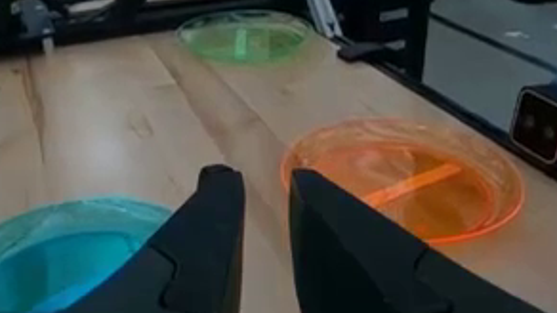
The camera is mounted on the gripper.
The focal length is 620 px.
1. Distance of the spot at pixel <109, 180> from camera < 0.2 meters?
no
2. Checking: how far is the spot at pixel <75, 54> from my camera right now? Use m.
about 0.685 meters
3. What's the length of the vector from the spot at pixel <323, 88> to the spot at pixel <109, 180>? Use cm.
about 24.2 centimeters
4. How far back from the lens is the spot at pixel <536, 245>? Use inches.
about 15.8 inches
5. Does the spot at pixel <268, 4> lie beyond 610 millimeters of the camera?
yes
